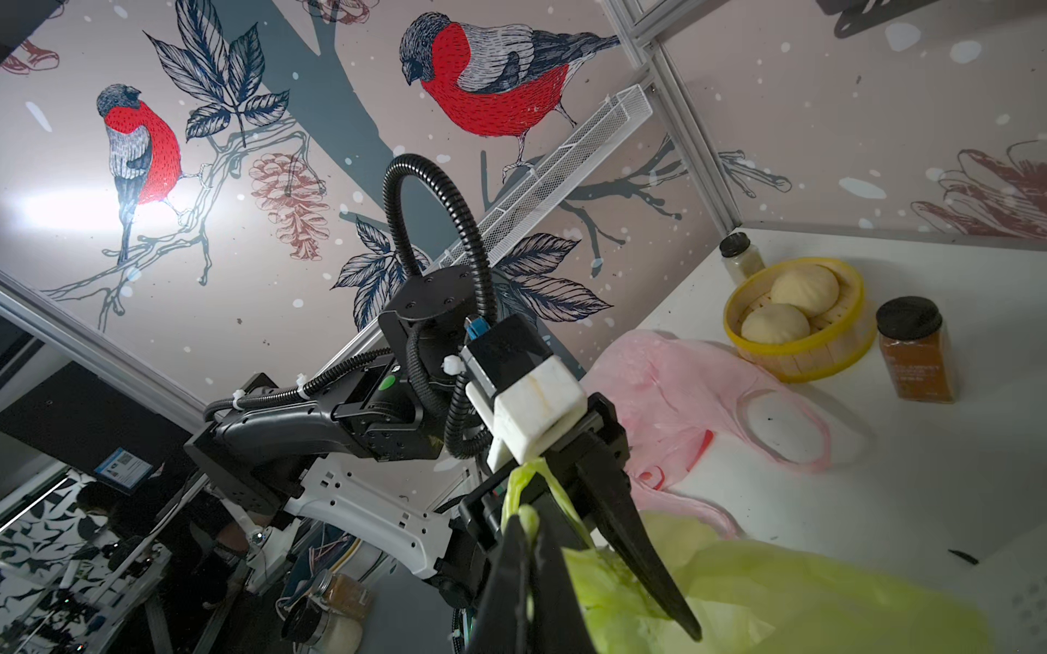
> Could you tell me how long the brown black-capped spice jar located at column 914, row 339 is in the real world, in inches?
4.3
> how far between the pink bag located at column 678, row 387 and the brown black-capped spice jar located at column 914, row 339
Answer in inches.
11.1
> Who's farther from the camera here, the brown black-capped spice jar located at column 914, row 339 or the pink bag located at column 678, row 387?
pink bag
